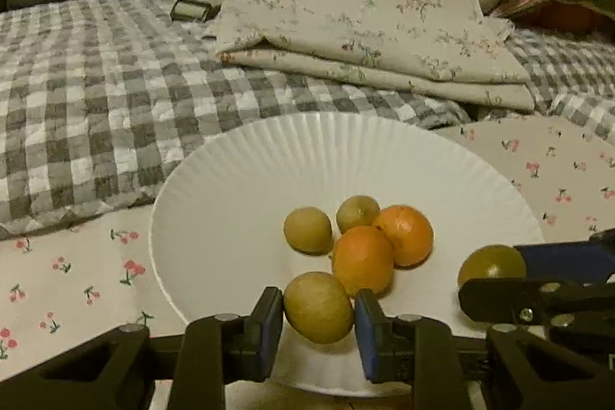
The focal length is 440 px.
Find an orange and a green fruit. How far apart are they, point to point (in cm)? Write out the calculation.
Orange: pixel (407, 228), depth: about 23.0 cm
Green fruit: pixel (498, 260), depth: about 17.3 cm
Gap in the image plane: about 3.1 cm
Depth gap = 23.0 - 17.3 = 5.7 cm
Straight-line distance = sqrt(gap in the image plane^2 + depth gap^2) = sqrt(3.1^2 + 5.7^2) = 6.5 cm
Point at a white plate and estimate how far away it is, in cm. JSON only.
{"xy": [219, 247], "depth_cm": 22.2}
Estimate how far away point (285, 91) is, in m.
0.326
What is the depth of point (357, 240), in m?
0.214
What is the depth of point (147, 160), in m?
0.267
